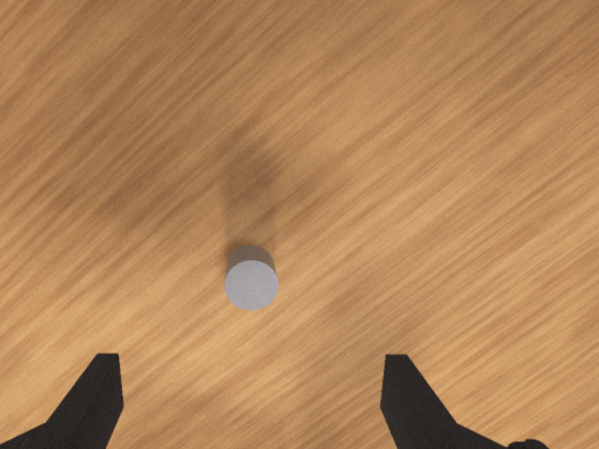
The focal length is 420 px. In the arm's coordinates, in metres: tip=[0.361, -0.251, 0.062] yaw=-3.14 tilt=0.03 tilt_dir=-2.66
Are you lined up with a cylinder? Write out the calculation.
Cylinder: pixel (251, 278)
Going straight down, the gripper lands at: (247, 261)
Gap right in the picture ≈ 0.003 m
Gap up in the picture ≈ -0.010 m
Picture right, in the arm's axes = (cos(yaw), sin(yaw)) = (cos(-3.14), sin(-3.14)) = (-1.000, -0.002)
Picture up, in the arm's axes = (-sin(yaw), cos(yaw)) = (0.002, -1.000)
Move = gap right × picture right + gap up × picture up = 0.003 × (-1.000, -0.002) + (-0.010) × (0.002, -1.000) = (-0.003, 0.010) m
New position = tip + move = (0.361, -0.251) + (-0.003, 0.010) = (0.358, -0.241) m
Length of the move = √((-0.003)² + 0.010²) = 0.010 m
Lined up (within 0.02 m)? 0.010 < 0.02, so yes
